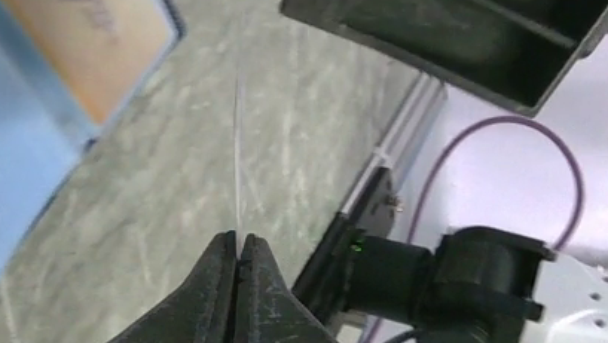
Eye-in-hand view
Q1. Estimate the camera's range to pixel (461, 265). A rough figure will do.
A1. I'd say 47cm.

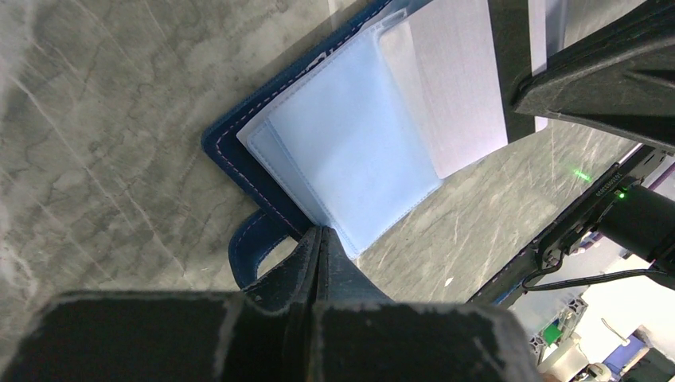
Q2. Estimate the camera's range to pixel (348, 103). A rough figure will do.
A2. I'd say 12cm.

